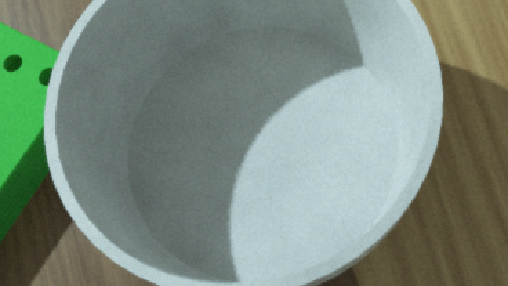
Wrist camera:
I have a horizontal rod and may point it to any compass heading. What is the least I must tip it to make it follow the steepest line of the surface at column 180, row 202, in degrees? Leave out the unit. 0
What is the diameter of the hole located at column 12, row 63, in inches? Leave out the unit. 0.3
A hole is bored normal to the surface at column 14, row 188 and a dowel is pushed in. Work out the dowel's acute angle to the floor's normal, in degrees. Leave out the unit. 90
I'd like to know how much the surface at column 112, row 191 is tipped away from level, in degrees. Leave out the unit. 80
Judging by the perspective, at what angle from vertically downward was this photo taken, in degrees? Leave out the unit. 22
